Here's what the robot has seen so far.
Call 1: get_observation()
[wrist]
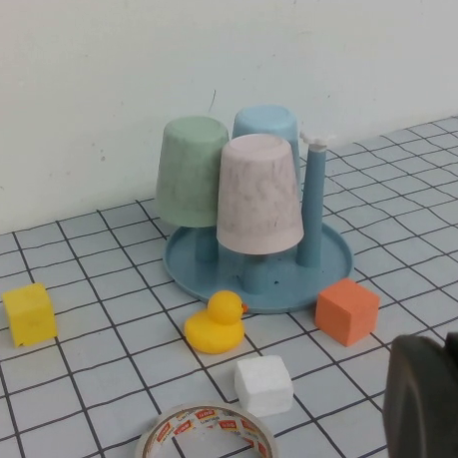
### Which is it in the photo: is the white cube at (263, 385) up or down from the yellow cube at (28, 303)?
down

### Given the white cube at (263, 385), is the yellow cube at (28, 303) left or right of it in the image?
left

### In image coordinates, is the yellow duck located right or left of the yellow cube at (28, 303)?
right

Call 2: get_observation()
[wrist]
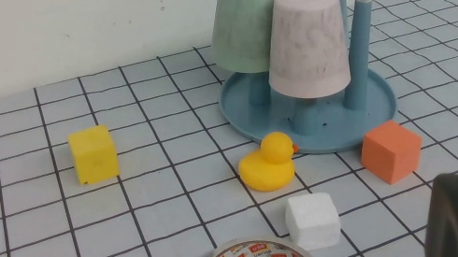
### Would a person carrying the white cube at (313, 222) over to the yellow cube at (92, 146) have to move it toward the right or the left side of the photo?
left

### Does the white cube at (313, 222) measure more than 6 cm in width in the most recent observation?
no

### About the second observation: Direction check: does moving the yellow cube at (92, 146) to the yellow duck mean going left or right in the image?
right

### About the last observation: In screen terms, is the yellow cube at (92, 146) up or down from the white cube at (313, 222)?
up

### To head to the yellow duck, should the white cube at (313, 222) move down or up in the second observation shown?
up

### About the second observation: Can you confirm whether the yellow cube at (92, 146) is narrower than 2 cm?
no

